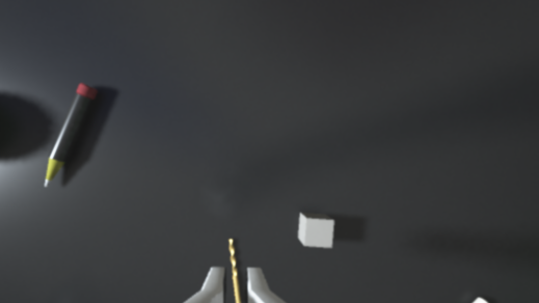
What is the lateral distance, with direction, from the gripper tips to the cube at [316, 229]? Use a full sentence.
The sideways correction needed to align the end effector with the cube at [316, 229] is 0.060 m right.
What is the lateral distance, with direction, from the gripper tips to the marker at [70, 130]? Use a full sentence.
The sideways correction needed to align the end effector with the marker at [70, 130] is 0.128 m left.
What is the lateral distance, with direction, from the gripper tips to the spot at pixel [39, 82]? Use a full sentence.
The sideways correction needed to align the end effector with the spot at pixel [39, 82] is 0.160 m left.
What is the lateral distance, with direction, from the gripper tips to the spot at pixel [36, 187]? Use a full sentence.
The sideways correction needed to align the end effector with the spot at pixel [36, 187] is 0.163 m left.
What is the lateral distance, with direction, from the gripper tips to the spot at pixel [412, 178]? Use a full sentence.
The sideways correction needed to align the end effector with the spot at pixel [412, 178] is 0.147 m right.
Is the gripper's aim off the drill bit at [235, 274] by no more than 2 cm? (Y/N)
N.
